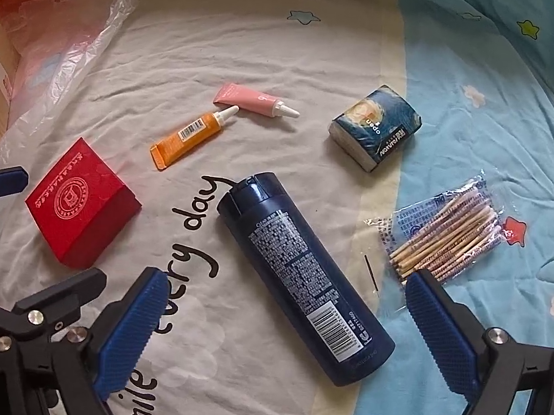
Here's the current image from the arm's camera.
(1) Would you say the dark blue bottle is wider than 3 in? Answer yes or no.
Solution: no
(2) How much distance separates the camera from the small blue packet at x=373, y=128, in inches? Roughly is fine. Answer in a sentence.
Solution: The z-distance from the camera to the small blue packet at x=373, y=128 is 8 in.
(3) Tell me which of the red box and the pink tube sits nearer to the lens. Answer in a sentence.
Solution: Between the red box and the pink tube, the one that comes first in depth is the red box.
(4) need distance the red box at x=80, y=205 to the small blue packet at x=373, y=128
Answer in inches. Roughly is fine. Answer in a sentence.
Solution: distance from the red box at x=80, y=205 to the small blue packet at x=373, y=128 is roughly 8 in
